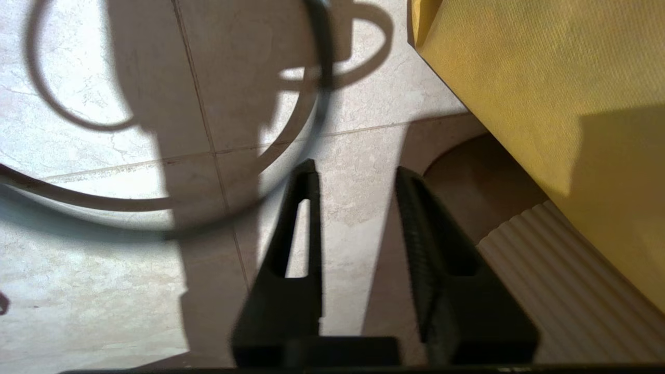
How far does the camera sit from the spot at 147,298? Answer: 36.1 cm
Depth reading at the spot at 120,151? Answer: 25.0 cm
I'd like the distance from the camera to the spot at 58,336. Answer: 35.3 cm
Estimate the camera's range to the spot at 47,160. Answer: 23.7 cm
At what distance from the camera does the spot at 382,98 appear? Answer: 29.5 cm
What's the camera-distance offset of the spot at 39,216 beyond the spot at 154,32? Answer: 5.5 cm
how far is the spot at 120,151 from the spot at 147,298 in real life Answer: 19.0 cm
